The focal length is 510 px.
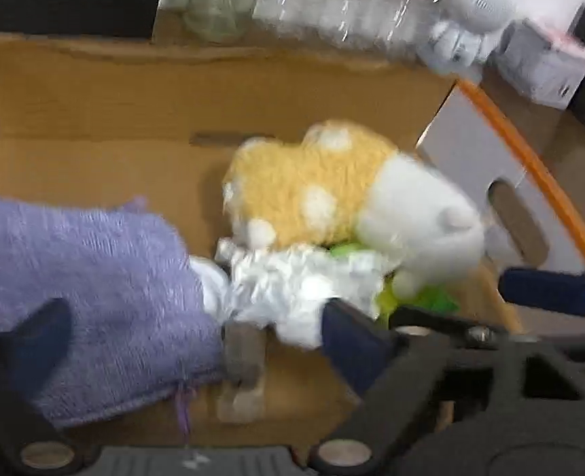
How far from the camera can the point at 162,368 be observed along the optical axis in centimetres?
19.4

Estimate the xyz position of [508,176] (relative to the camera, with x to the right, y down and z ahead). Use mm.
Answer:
(147, -37, 319)

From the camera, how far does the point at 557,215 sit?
0.284 m

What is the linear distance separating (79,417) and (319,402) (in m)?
0.111

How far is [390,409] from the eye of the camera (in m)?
0.077

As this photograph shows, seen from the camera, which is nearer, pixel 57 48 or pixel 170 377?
pixel 170 377

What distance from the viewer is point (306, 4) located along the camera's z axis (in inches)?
17.78

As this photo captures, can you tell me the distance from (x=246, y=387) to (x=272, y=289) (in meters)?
0.045

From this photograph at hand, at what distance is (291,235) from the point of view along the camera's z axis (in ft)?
0.769

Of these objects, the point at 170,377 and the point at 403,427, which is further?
the point at 170,377

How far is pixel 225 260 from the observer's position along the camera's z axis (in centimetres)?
24.2

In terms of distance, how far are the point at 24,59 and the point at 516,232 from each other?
31.7 centimetres

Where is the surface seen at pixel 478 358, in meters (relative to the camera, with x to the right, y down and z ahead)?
(0.037, 0.024, 0.094)

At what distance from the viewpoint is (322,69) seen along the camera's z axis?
308 millimetres

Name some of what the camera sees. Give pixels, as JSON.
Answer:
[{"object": "small clear packet", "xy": [242, 371]}]

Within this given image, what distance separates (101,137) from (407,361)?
258mm

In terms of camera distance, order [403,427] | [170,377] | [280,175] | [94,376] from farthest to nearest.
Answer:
[280,175], [170,377], [94,376], [403,427]

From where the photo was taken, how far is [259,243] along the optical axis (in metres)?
0.229
